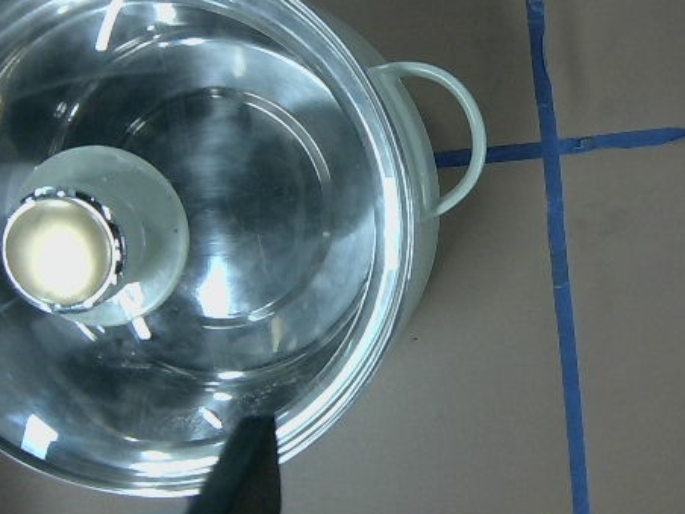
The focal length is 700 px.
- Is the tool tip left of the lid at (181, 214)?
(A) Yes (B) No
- B
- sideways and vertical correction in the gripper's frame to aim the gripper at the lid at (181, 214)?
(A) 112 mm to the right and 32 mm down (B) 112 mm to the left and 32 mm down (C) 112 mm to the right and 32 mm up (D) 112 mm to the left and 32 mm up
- D
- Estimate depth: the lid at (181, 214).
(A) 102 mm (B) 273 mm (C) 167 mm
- B
